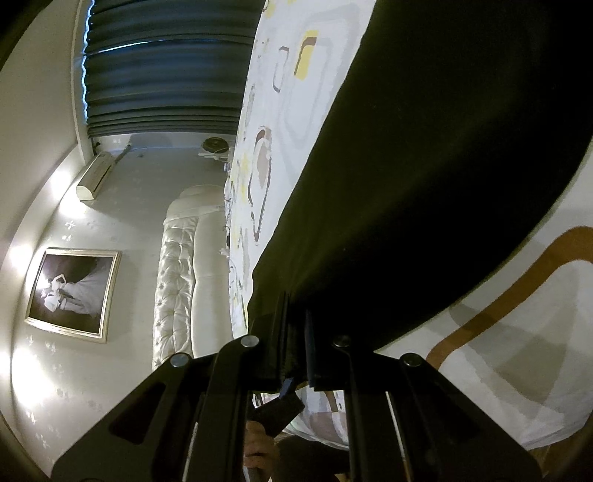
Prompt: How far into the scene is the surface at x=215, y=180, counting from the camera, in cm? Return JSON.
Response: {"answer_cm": 249}

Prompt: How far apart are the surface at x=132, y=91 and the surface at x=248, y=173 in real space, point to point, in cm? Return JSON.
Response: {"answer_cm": 301}

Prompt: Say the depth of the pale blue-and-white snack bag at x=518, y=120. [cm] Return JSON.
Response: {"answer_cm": null}

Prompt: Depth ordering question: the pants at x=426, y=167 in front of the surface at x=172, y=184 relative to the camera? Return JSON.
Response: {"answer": true}

